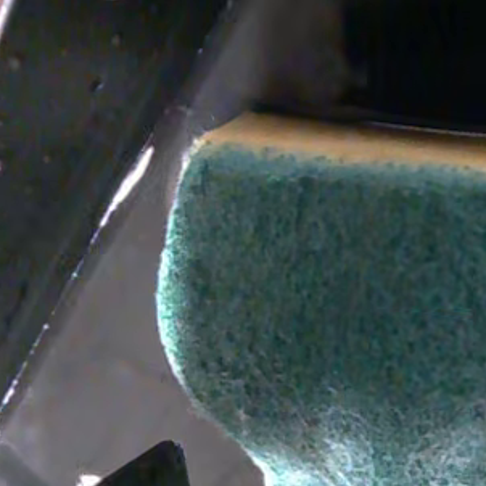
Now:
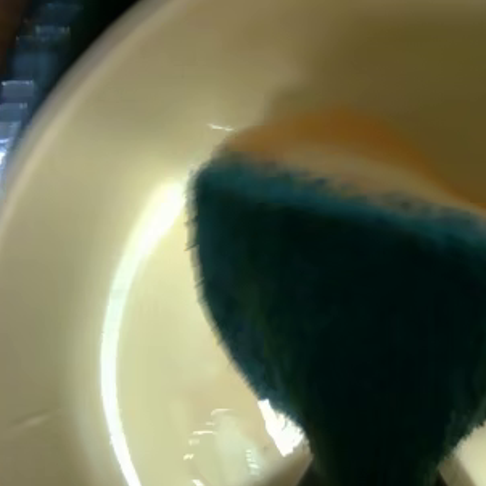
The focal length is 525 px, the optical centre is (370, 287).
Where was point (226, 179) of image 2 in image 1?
moved
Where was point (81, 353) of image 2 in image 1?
out of view
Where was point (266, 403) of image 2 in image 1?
out of view
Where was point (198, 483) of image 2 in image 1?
out of view
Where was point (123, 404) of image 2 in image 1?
out of view
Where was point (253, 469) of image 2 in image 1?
out of view
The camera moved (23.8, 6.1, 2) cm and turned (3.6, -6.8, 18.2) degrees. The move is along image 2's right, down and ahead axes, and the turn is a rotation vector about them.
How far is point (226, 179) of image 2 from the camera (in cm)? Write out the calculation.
Match in image 1: it moved, so can't triangulate
Estimated depth ≈ 8.7 cm
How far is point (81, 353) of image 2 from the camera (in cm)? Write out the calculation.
Match in image 1: out of view, so can't triangulate
Estimated depth ≈ 10.2 cm
